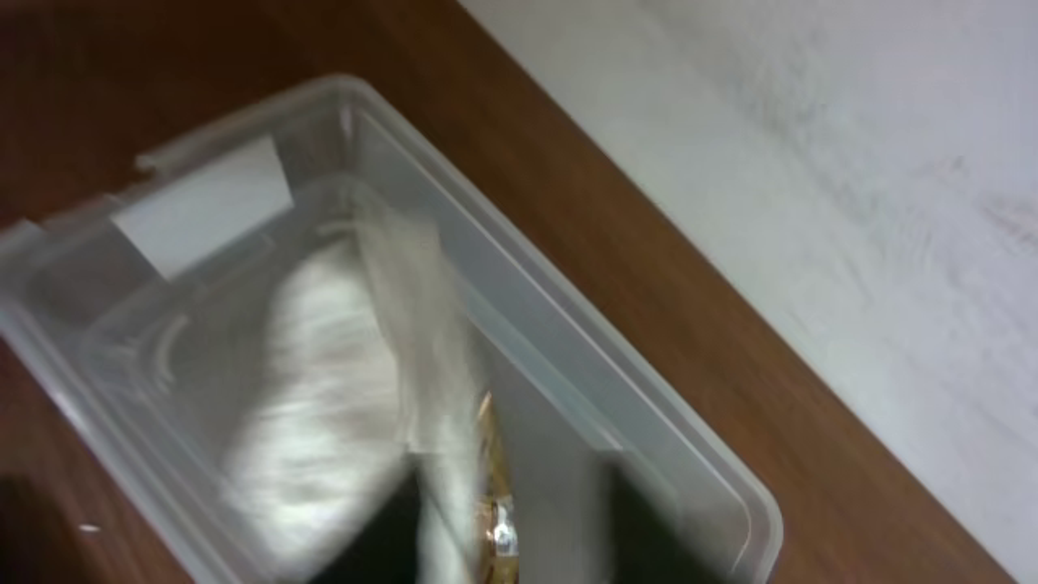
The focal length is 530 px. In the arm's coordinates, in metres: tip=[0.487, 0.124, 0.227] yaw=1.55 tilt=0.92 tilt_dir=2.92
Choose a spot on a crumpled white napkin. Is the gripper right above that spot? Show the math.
Crumpled white napkin: at (333, 404)
Where the gripper would land: (415, 518)
Offset right in the picture ≈ -0.051 m
Offset up in the picture ≈ 0.056 m
Picture right, in the arm's axes = (cos(yaw), sin(yaw)) = (cos(1.55), sin(1.55)) = (0.021, 1.000)
Picture up, in the arm's axes = (-sin(yaw), cos(yaw)) = (-1.000, 0.021)
Move = offset right × picture right + offset up × picture up = -0.051 × (0.021, 1.000) + 0.056 × (-1.000, 0.021) = (-0.057, -0.050) m
Target = tip + move = (0.487, 0.124) + (-0.057, -0.050) = (0.430, 0.074) m
Distance to move = √((-0.057)² + (-0.050)²) = 0.076 m
Lined up (within 0.02 m)? 0.076 ≥ 0.02, so no
